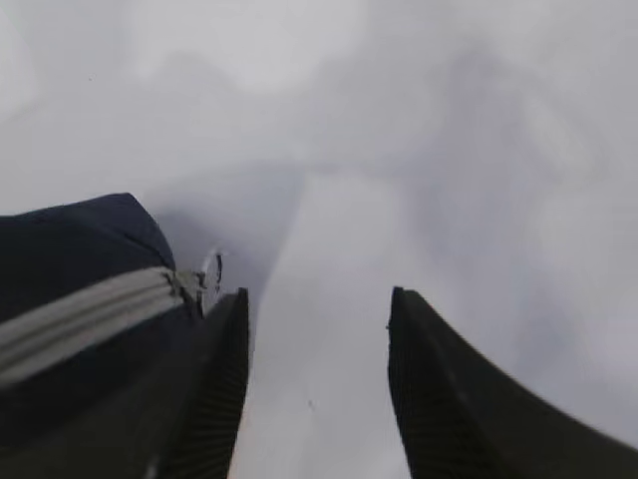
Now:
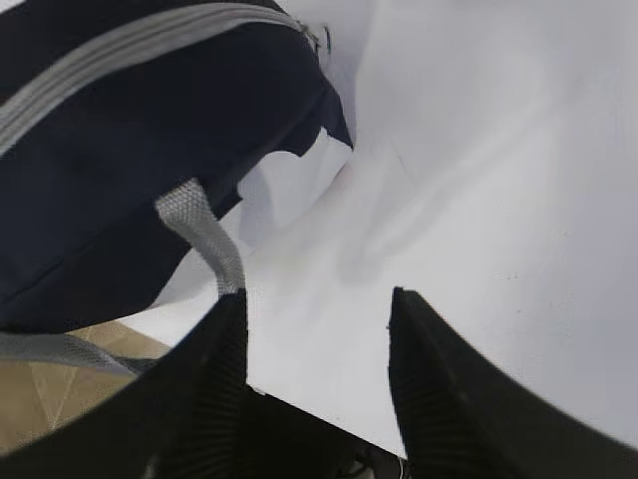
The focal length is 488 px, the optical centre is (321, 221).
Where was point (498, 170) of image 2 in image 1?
hidden
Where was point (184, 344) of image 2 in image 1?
on the gripper
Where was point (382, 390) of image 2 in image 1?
out of view
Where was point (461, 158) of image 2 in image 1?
hidden
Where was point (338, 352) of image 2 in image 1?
out of view
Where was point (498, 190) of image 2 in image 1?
hidden
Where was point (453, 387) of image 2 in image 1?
on the gripper
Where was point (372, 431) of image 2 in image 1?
out of view
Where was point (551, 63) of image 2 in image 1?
[515, 273]
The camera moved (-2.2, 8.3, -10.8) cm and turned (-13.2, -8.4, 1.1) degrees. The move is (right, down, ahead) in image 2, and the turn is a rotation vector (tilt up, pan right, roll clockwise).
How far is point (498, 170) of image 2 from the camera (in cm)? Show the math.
Match in image 1: hidden, so can't triangulate
Depth ≈ 37.3 cm
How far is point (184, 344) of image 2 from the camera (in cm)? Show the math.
Match in image 1: it moves with the camera, so can't triangulate
Depth ≈ 9.1 cm
